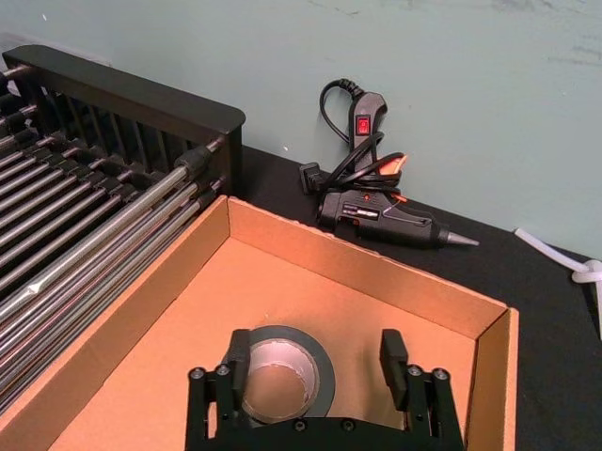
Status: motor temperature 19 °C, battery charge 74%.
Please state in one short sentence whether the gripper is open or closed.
The gripper is open.
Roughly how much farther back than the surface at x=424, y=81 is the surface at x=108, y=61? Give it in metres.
0.129
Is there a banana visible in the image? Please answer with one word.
No
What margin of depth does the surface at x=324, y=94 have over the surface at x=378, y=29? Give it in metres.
0.044
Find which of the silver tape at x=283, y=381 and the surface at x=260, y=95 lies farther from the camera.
surface at x=260, y=95
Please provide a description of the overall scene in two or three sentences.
An open cardboard box containing a roll of grey tape rests on a black surface, with the black fingers of a gripper visible in the foreground. Behind the box lies a black glue gun with its cord bundled, and to the left is a black rack holding metal rods. A pale wall forms the background, and a white tied strip is visible at the right edge.
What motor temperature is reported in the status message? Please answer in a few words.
19 °C
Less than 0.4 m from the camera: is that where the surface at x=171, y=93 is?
yes
